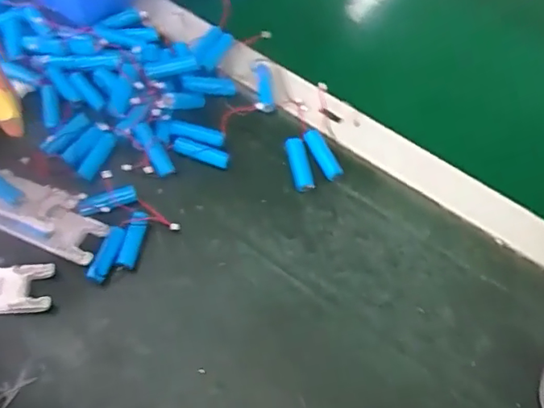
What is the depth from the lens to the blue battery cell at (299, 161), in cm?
47.5
